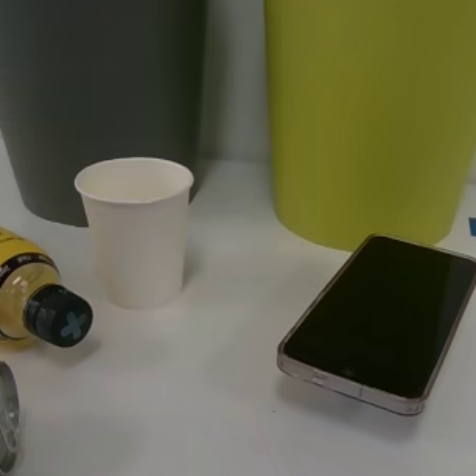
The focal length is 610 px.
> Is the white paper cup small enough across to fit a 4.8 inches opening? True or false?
true
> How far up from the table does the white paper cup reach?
It stands 3.2 inches high.
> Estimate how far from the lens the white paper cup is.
Estimated at 13.9 inches.
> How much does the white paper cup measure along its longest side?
I'd put the white paper cup at 3.9 inches.
